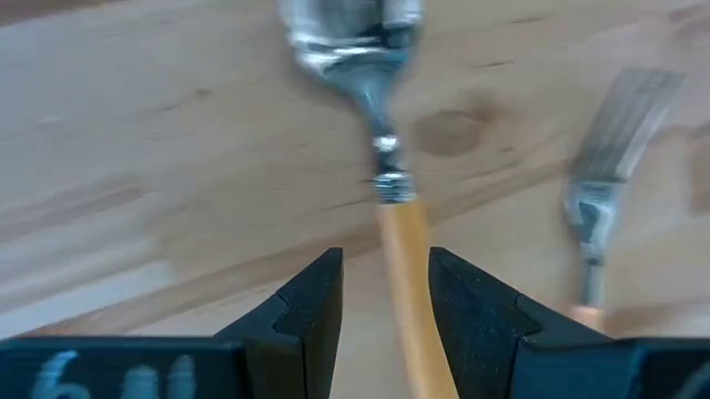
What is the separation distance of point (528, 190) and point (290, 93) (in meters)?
0.100

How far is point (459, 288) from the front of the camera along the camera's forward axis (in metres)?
0.082

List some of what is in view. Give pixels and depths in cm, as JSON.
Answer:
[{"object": "spoon", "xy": [377, 132], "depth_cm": 12.7}, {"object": "fork", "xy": [605, 190], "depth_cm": 15.0}]

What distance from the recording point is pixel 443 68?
129 millimetres

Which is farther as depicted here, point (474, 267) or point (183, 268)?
point (183, 268)

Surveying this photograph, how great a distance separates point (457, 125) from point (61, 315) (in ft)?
0.505

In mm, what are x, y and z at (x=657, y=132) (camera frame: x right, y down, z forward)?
(127, -30, 150)

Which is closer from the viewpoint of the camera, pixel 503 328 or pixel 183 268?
pixel 503 328

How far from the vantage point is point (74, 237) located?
11.7 centimetres

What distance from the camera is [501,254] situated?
0.147 m

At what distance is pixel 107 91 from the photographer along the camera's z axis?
0.365ft

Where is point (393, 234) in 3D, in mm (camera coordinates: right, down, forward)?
(13, 12, 132)

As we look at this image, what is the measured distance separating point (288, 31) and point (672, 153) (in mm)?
167

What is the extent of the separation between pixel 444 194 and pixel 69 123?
0.128 metres

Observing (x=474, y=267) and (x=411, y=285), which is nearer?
(x=474, y=267)

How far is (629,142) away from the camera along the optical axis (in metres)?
0.149

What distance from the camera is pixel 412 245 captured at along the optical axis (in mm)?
133

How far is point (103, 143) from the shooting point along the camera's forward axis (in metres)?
0.114
